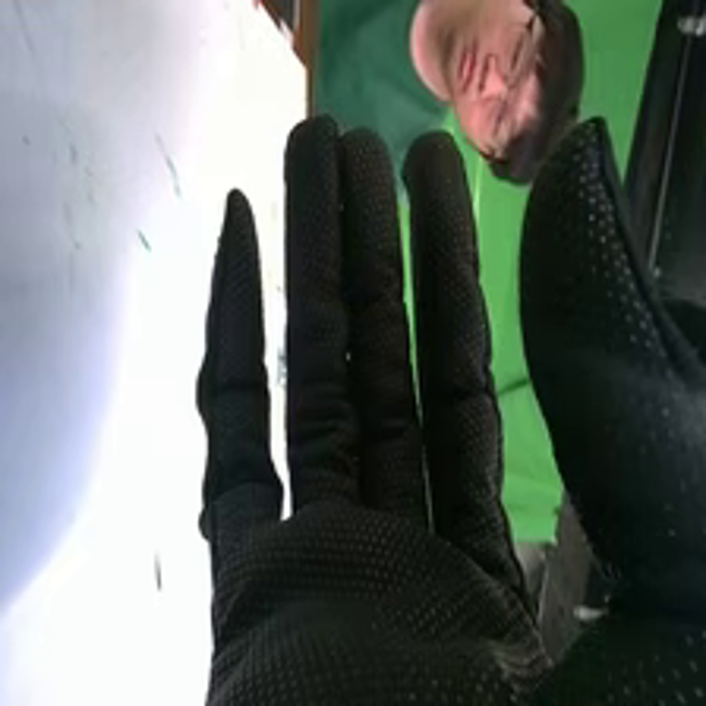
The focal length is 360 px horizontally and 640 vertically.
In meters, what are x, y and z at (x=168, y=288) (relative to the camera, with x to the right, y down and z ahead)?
(-0.093, -0.017, 0.175)

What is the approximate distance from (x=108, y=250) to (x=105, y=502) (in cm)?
5.7

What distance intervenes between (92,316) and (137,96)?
0.177ft

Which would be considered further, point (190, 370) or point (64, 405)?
point (190, 370)

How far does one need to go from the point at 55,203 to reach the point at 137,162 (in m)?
0.040

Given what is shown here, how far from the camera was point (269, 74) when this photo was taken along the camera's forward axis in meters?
0.309

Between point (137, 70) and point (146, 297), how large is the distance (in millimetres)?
53

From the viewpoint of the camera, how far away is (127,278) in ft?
0.478

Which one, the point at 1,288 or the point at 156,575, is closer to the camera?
the point at 1,288

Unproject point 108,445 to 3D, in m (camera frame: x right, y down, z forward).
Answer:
(-0.099, 0.022, 0.141)

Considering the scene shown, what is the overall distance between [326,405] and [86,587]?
11.3cm

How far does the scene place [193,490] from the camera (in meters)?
0.215

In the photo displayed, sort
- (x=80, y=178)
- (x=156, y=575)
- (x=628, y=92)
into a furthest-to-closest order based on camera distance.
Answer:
(x=628, y=92), (x=156, y=575), (x=80, y=178)

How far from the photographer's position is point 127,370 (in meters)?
0.149

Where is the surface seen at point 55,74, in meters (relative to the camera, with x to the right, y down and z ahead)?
(-0.091, -0.047, 0.107)

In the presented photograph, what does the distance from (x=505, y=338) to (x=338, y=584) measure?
5.229 ft

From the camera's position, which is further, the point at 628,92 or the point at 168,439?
the point at 628,92

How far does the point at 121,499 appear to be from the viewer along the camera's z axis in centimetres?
15.1

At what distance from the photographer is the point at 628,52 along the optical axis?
1351 mm

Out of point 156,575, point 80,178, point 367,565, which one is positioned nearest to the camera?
point 367,565

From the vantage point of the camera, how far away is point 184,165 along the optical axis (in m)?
0.182

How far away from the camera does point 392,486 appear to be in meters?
0.093

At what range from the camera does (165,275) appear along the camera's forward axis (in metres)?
0.172
